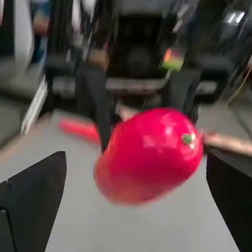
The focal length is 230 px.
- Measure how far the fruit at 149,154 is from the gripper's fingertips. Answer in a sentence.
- From the end effector fingertips to the fruit at 149,154 it is 19 millimeters.
